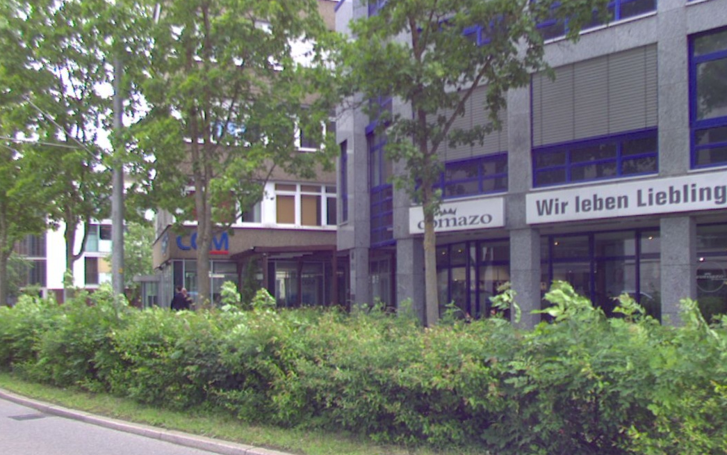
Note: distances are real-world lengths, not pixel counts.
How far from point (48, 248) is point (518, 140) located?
5079cm

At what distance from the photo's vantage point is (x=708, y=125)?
555 inches

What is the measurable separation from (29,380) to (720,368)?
11.5 meters

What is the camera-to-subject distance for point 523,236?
16797mm

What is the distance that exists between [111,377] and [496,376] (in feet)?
21.8

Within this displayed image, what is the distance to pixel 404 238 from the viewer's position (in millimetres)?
19381

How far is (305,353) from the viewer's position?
24.8ft

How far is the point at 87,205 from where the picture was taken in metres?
23.8

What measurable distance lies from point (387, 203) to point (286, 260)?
354 inches

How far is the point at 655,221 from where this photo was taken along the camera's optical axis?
1598cm

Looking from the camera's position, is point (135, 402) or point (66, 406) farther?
point (66, 406)

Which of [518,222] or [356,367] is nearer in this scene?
[356,367]

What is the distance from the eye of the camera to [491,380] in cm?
577

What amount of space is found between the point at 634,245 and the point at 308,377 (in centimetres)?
1274

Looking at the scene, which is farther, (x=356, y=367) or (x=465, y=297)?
(x=465, y=297)

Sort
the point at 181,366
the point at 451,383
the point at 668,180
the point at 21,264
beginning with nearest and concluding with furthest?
the point at 451,383
the point at 181,366
the point at 668,180
the point at 21,264

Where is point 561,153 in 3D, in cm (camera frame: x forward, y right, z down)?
(1644, 471, -170)

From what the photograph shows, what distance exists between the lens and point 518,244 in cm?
1687

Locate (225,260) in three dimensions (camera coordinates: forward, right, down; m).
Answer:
(28.95, -5.65, 1.36)

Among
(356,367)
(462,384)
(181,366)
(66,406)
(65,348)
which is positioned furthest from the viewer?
(65,348)

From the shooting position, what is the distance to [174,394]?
352 inches

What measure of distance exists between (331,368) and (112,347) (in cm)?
467

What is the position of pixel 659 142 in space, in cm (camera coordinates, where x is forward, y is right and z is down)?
(1462, 631, -176)
